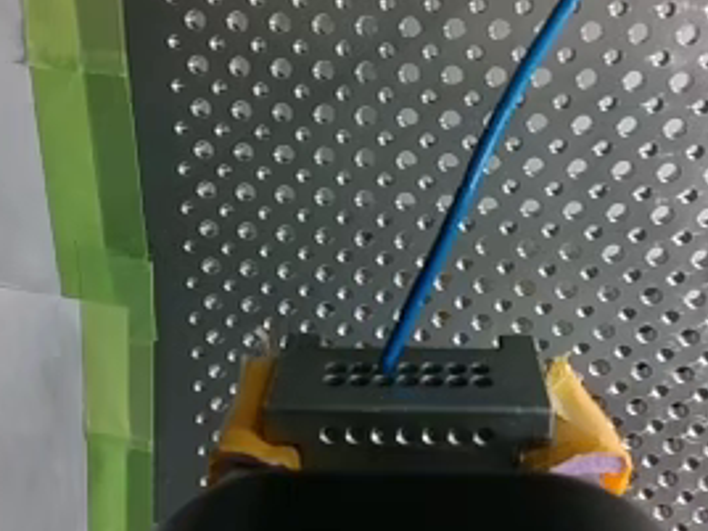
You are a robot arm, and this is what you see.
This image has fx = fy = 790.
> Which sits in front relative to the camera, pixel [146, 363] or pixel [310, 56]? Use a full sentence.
In this photo, of pixel [146, 363] and pixel [310, 56], the one closer to the camera is pixel [310, 56].
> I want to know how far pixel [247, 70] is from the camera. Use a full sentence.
Measured from the camera, pixel [247, 70] is 37.7 cm away.
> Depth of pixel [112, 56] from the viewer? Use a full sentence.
Pixel [112, 56] appears at a camera distance of 38.7 cm.
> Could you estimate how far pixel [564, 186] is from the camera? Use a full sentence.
Pixel [564, 186] sits 36.8 cm from the camera.
